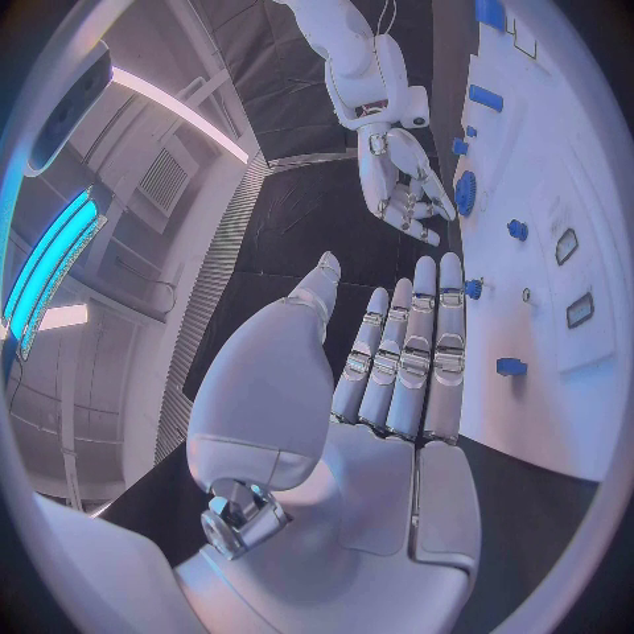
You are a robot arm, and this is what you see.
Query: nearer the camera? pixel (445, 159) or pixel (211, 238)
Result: pixel (445, 159)
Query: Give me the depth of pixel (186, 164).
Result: roughly 143.1cm
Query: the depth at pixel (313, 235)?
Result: roughly 90.8cm
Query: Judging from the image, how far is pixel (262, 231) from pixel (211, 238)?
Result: roughly 61.8cm
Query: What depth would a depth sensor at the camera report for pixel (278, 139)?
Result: roughly 101.1cm
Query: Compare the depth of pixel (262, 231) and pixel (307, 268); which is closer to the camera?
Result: pixel (307, 268)
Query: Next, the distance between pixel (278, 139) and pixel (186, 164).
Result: roughly 137.3cm
